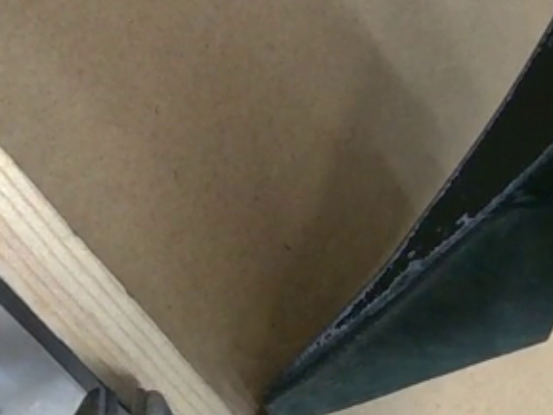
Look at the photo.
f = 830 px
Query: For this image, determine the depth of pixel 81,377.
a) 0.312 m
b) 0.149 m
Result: b
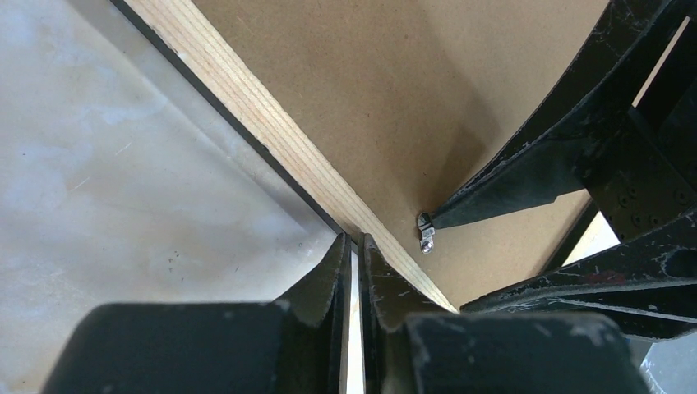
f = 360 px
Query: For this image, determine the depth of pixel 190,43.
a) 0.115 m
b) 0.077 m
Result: a
